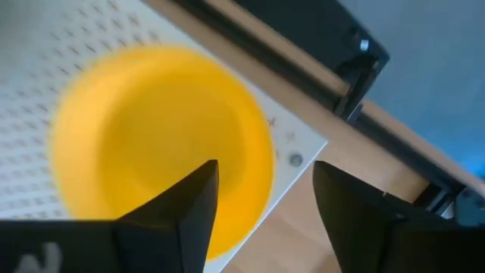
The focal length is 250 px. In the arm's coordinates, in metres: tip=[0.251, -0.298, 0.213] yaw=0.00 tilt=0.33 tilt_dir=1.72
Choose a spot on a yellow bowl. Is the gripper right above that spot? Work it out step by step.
Yellow bowl: at (159, 114)
Going straight down, the gripper lands at: (262, 160)
Gap right in the picture ≈ -0.068 m
Gap up in the picture ≈ 0.031 m
Picture right, in the arm's axes = (cos(yaw), sin(yaw)) = (cos(0.00), sin(0.00)) = (1.000, 0.000)
Picture up, in the arm's axes = (-sin(yaw), cos(yaw)) = (0.000, 1.000)
Move = gap right * picture right + gap up * picture up = -0.068 * (1.000, 0.000) + 0.031 * (0.000, 1.000) = (-0.068, 0.031) m
New position = tip + move = (0.251, -0.298) + (-0.068, 0.031) = (0.183, -0.267) m
Length of the move = sqrt((-0.068)^2 + 0.031^2) = 0.075 m
Lined up (within 0.02 m)? 0.075 >= 0.02, so no
